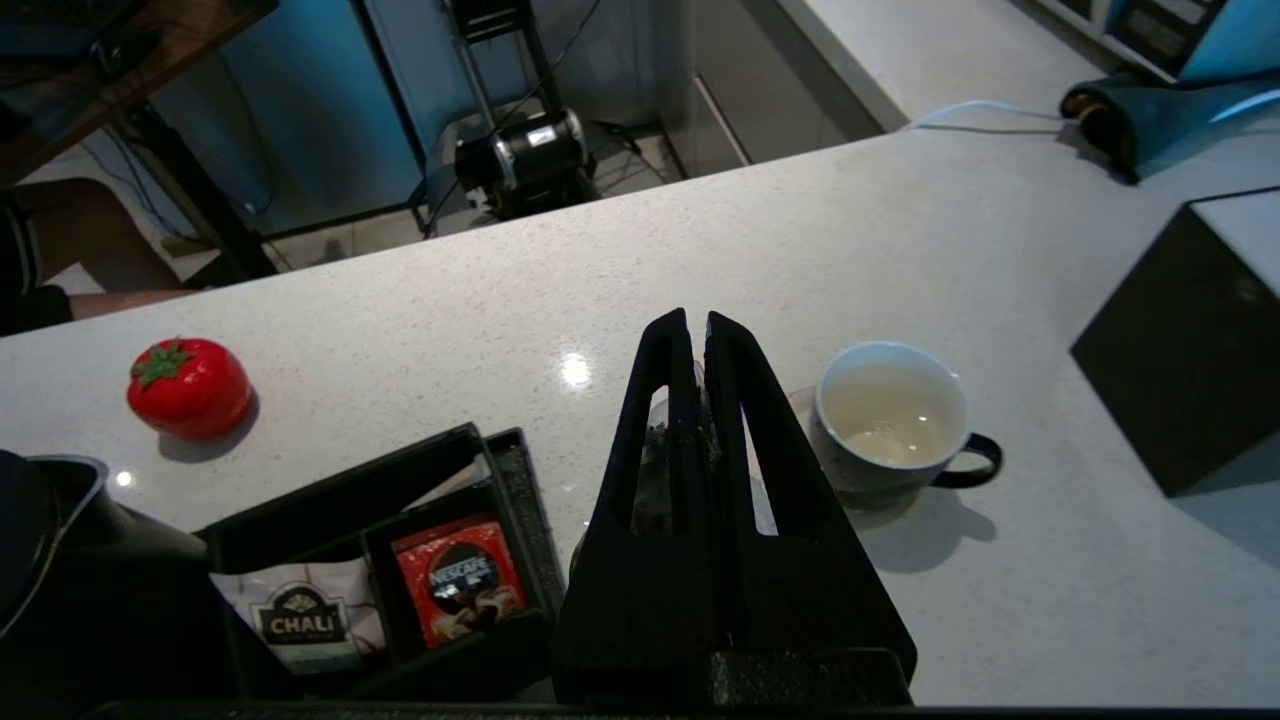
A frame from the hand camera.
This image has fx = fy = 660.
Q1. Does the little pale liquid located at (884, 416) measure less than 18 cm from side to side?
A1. yes

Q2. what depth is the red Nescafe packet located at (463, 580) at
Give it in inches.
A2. About 15.9 in from the camera.

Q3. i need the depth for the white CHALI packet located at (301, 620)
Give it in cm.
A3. 37.7 cm, roughly.

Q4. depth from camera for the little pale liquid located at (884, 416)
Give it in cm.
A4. Maybe 40.8 cm.

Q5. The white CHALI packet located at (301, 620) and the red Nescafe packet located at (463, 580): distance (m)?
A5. Roughly 0.093 m in a straight line.

